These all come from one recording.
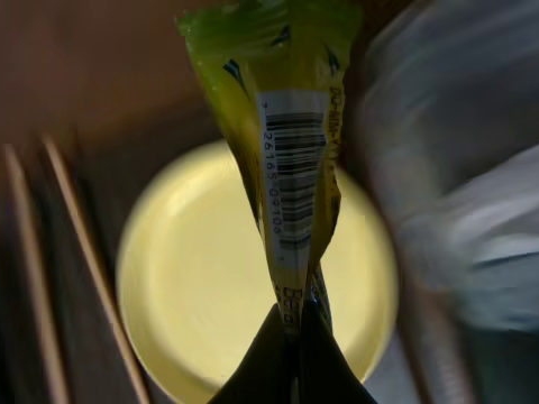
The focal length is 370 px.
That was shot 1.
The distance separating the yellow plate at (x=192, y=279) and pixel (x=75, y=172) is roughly 12.8 centimeters.
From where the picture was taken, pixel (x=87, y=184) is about 29.0 centimeters away.
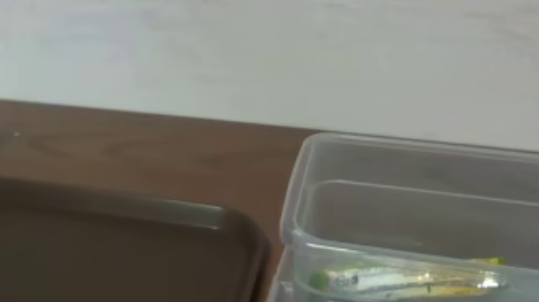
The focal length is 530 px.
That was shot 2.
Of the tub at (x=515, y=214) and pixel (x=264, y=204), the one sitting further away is pixel (x=264, y=204).
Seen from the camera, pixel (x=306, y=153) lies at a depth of 32.3 centimeters.
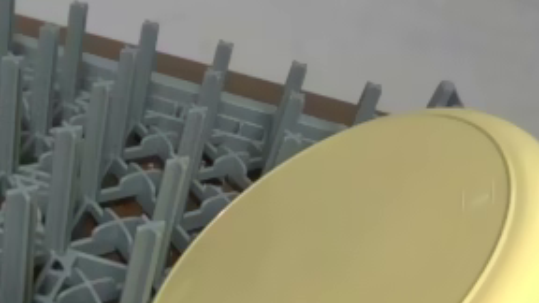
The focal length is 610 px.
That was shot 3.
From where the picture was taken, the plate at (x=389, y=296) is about 17.6 centimeters away.
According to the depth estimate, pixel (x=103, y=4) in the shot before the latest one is 59.7 centimeters from the camera.
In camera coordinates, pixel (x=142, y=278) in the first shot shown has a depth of 26.9 centimeters.
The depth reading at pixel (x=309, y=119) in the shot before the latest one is 62.0 centimeters.
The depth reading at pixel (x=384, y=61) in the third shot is 60.7 centimeters.
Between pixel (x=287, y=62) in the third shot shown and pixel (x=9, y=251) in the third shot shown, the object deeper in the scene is pixel (x=287, y=62) in the third shot shown.
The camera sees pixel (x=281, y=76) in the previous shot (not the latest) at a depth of 60.3 centimeters.
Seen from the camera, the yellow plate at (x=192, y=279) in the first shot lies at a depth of 26.7 centimeters.
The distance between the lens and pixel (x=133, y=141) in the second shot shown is 57.1 centimeters.
